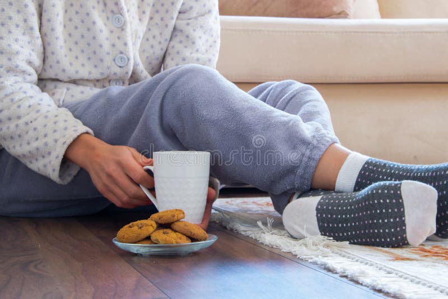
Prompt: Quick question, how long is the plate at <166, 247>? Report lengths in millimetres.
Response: About 147 millimetres

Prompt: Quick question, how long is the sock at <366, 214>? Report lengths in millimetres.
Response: About 222 millimetres

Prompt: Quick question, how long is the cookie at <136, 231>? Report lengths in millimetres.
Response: About 59 millimetres

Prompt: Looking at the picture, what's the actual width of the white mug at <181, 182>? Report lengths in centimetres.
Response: About 11.3 centimetres

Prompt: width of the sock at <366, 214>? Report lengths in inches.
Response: About 3.3 inches

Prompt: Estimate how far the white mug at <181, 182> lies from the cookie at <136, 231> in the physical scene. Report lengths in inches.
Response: About 4.9 inches

